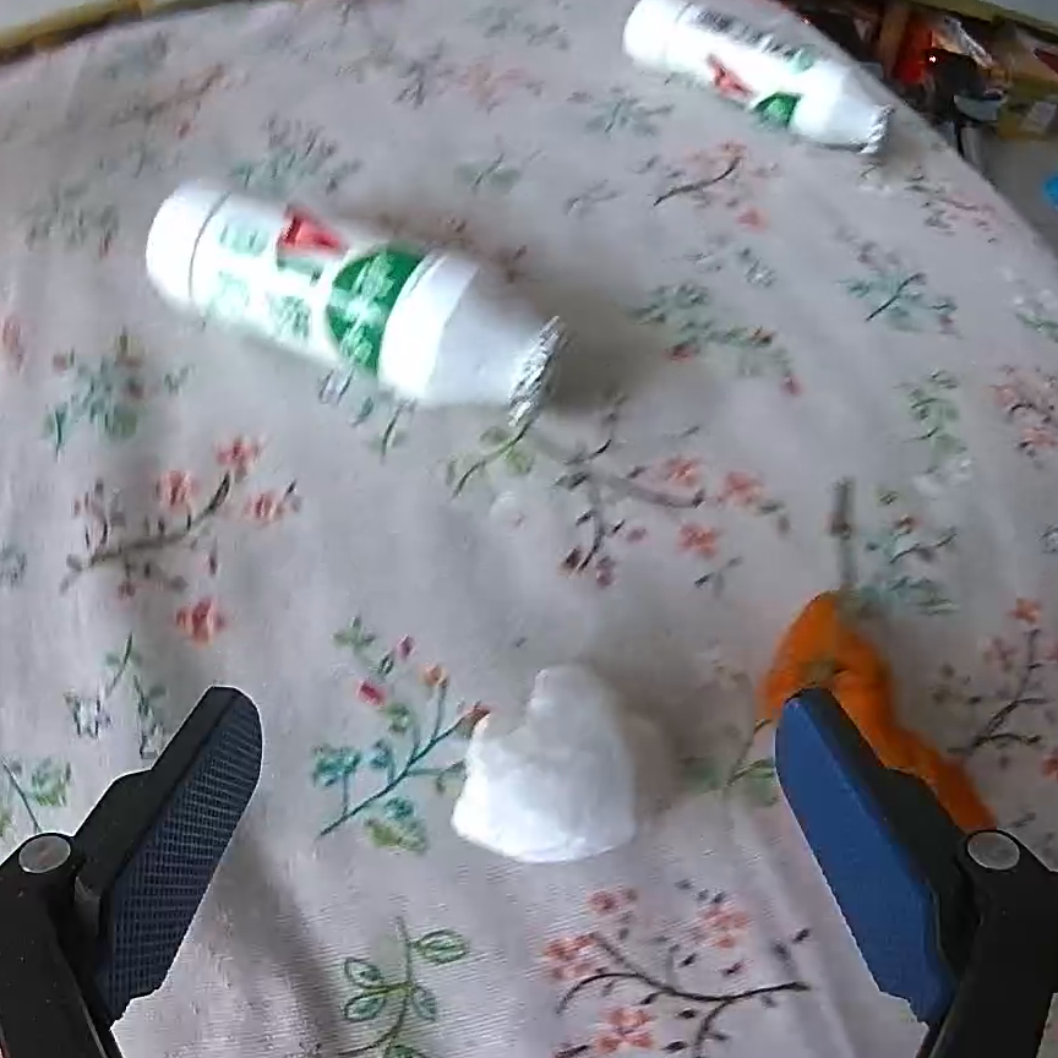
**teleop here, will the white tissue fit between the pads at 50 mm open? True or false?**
true

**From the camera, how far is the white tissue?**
The depth is 128 mm.

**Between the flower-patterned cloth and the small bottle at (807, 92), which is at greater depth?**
The small bottle is deeper.

